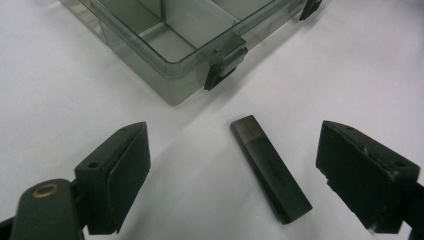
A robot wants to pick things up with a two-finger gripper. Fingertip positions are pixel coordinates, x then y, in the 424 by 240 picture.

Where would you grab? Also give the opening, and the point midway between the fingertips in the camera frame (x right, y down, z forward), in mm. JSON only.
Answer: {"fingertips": [[234, 181], [290, 153]], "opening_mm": 40, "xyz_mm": [30, 27, 124]}

